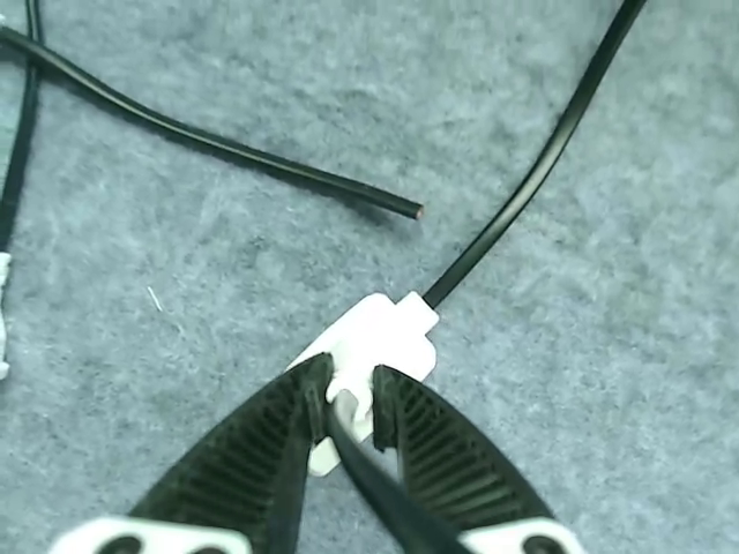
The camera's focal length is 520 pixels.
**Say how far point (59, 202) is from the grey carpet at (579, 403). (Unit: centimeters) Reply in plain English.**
The real-world distance between point (59, 202) and the grey carpet at (579, 403) is approximately 15.0 centimeters.

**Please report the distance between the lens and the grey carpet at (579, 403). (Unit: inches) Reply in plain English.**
From the viewpoint of this photo, the grey carpet at (579, 403) is 5.6 inches away.

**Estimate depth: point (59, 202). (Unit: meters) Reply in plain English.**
Point (59, 202) appears at a camera distance of 0.138 meters.

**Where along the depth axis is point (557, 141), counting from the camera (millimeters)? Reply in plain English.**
Point (557, 141) has a depth from the camera of 130 millimeters.

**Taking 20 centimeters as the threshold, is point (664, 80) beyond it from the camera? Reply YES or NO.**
NO

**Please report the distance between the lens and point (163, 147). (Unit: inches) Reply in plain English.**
Point (163, 147) sits 5.3 inches from the camera.

